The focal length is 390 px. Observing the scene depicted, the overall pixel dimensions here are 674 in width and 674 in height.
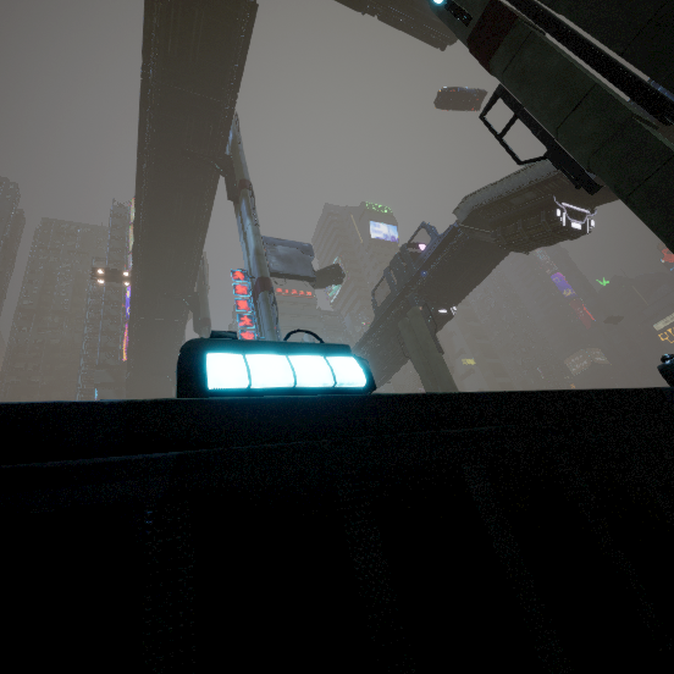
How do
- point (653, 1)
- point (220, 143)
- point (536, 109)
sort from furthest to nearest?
point (220, 143)
point (536, 109)
point (653, 1)

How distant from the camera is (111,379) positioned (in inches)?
2139

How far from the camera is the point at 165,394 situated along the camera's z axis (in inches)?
2140

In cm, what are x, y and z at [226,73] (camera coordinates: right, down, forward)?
(-702, -1668, 2461)

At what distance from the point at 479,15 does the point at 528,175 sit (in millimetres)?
14663

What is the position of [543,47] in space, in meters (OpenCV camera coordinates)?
(3.65, -5.14, 7.08)

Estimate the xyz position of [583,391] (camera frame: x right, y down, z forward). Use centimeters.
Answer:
(239, 53, 389)

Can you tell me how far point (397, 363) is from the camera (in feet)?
114

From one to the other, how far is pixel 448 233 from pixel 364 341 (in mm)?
12075

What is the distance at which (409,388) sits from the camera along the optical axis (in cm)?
8033

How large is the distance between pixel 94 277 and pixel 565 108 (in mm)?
48722

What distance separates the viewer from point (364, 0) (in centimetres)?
2330

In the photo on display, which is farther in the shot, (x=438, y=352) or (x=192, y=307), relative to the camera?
(x=192, y=307)

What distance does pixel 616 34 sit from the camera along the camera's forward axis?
6.05 meters

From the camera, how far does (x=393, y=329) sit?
105ft

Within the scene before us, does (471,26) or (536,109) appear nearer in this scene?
(536,109)

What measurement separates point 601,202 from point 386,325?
15.8 m

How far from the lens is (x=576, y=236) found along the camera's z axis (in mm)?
21885

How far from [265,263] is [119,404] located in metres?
21.3

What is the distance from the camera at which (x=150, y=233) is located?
32760mm

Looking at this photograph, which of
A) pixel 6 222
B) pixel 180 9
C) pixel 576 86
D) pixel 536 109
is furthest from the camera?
pixel 6 222

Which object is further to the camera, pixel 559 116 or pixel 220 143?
pixel 220 143

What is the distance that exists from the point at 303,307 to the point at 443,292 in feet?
161
